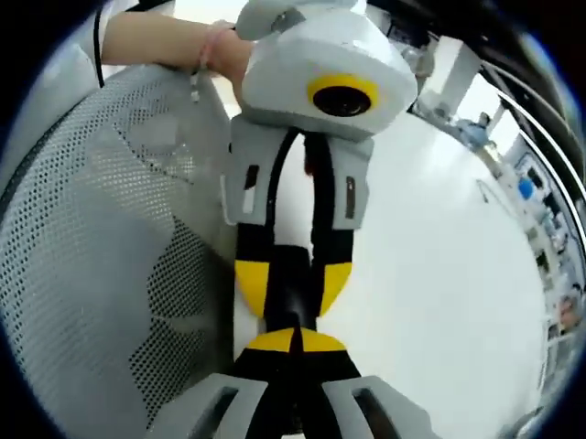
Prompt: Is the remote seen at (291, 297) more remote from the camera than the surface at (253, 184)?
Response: Yes.

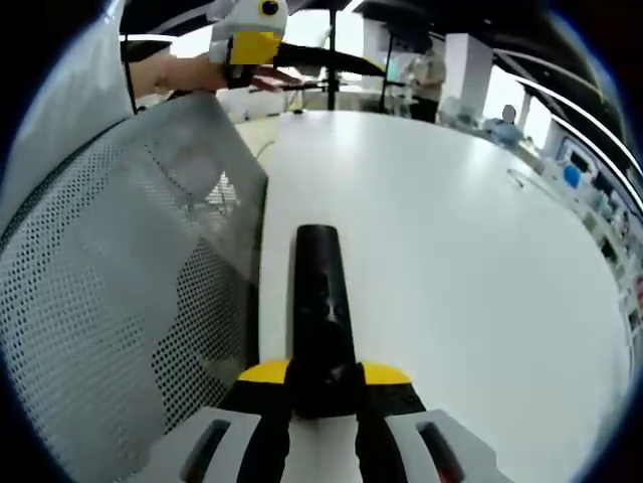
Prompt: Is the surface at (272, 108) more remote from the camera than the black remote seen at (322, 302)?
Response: Yes.

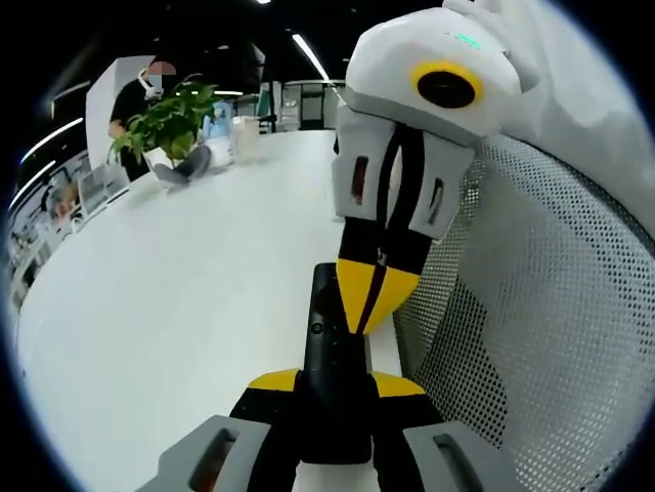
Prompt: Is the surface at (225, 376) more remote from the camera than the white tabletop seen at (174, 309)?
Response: No.

